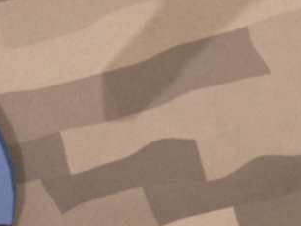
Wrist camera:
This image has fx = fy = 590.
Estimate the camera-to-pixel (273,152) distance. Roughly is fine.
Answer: Its depth is about 6 inches.
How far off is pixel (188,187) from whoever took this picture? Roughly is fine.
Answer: 6 inches from the camera.
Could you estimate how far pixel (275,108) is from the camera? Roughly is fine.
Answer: Roughly 6 inches from the viewpoint.
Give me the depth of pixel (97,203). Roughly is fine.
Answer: Close to 6 inches.
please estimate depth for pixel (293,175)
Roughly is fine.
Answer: I'd say 6 inches.
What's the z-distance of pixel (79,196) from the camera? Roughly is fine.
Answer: 6 inches, roughly.
